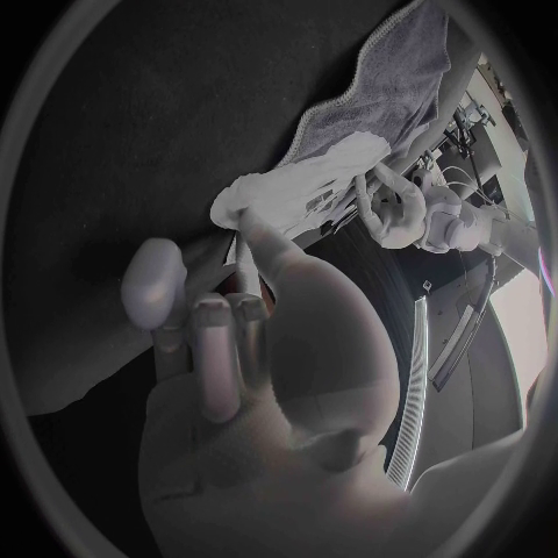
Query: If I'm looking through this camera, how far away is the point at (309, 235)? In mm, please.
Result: 398 mm
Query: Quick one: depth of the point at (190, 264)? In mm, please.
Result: 129 mm
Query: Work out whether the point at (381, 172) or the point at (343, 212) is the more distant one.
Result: The point at (343, 212)
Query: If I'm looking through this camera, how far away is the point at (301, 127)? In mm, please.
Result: 73 mm
